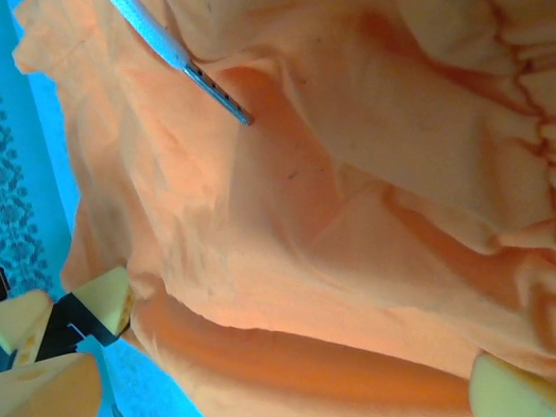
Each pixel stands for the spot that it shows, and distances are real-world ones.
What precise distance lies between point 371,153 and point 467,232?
33 millimetres

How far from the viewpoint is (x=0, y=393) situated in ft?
0.236

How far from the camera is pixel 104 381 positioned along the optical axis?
681 mm

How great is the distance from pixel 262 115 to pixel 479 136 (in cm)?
7.3

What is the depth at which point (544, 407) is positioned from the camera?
7.1cm

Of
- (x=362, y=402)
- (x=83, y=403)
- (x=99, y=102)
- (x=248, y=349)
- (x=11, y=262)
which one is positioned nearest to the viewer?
(x=83, y=403)

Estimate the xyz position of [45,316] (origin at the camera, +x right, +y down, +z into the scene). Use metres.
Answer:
(-0.153, 0.071, 0.276)

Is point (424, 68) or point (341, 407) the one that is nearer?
point (424, 68)

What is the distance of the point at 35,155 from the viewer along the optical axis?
2.192 feet

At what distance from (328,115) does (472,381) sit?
8.0 centimetres

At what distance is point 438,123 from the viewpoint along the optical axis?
99 millimetres

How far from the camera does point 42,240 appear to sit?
673 millimetres

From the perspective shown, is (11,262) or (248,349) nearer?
(248,349)

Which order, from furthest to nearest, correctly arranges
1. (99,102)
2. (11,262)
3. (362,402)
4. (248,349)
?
1. (11,262)
2. (99,102)
3. (248,349)
4. (362,402)

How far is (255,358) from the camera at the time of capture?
0.181 meters

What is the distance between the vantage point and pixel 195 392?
0.206 meters

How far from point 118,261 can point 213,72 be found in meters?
0.258

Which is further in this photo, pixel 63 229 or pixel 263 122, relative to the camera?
pixel 63 229

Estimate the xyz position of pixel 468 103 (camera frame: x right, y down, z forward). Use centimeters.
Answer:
(4.3, -2.4, 9.4)

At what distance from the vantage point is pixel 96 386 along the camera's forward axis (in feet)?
0.307

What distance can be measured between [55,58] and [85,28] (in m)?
0.077

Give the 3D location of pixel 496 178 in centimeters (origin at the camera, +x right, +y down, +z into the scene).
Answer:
(4.8, -0.7, 9.1)

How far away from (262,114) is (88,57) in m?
0.218
